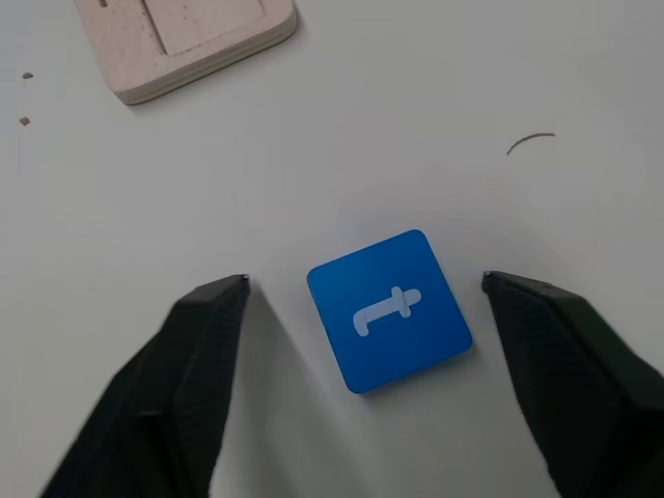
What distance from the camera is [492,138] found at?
0.357 feet

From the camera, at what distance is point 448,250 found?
3.98 inches

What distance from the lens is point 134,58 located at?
0.375 ft

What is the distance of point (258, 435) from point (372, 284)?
4.3 cm

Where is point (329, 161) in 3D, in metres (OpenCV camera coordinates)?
(0.001, -0.023, 0.109)

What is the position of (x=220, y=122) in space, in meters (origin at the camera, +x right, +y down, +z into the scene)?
(-0.029, -0.035, 0.113)

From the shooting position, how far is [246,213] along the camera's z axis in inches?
4.19

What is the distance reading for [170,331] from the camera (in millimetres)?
70

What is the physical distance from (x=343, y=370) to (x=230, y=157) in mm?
63

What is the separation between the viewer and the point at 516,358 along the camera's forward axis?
0.269 feet

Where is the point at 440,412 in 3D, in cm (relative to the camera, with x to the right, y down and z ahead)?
(2.6, 3.7, 9.1)

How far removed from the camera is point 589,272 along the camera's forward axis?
99 millimetres

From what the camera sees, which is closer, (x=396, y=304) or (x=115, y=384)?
(x=115, y=384)

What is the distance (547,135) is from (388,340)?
7.0 centimetres

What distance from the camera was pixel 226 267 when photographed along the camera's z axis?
10.3 centimetres

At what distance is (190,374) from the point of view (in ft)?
0.210

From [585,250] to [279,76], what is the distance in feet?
0.306

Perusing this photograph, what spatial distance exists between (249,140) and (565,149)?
0.085 meters

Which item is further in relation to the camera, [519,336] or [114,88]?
[114,88]

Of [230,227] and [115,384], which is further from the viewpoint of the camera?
[230,227]

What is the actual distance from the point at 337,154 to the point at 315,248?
0.027m
